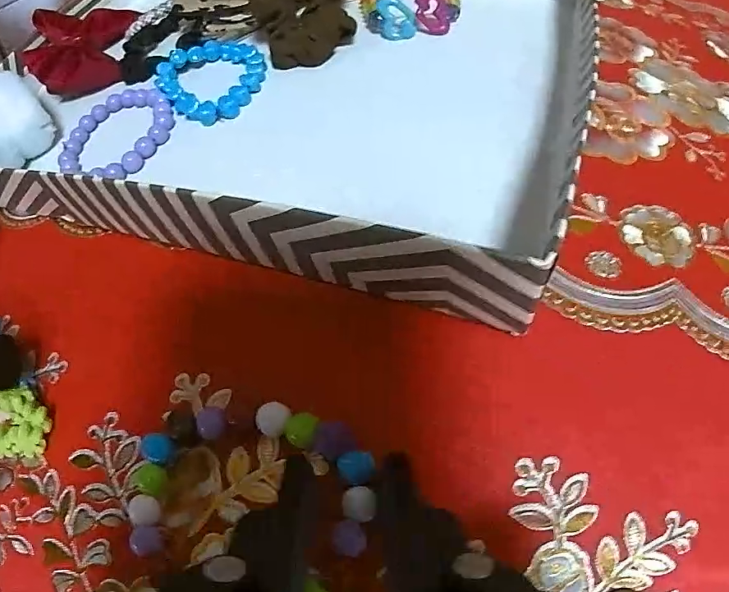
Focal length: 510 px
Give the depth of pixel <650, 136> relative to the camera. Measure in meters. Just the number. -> 0.181
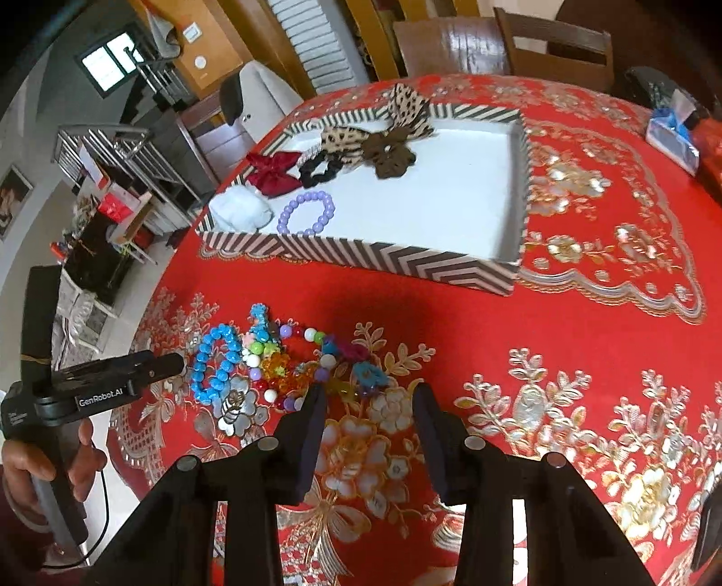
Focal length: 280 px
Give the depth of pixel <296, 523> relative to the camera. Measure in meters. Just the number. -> 0.140
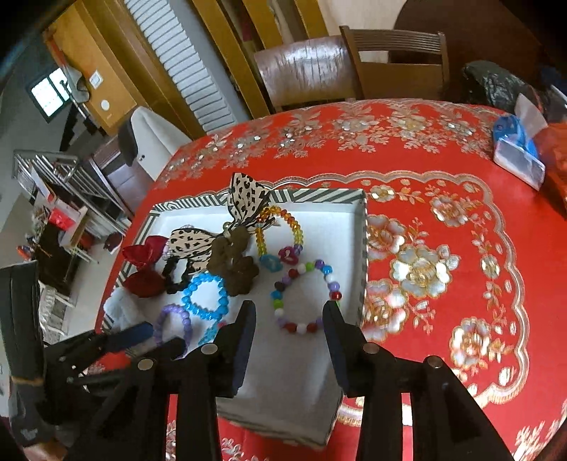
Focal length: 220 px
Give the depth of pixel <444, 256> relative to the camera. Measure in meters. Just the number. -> 0.175
